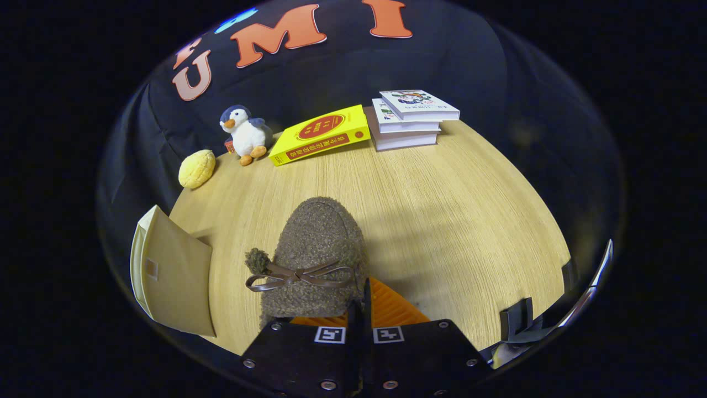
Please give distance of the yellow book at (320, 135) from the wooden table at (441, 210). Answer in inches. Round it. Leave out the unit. 13
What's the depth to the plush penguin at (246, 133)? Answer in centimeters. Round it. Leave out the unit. 44
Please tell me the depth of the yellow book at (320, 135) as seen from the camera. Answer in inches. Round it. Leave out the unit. 16
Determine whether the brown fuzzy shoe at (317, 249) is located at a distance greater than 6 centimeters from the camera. Yes.
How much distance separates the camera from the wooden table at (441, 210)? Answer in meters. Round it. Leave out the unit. 0.28
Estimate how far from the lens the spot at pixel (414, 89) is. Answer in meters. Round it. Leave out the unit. 0.54
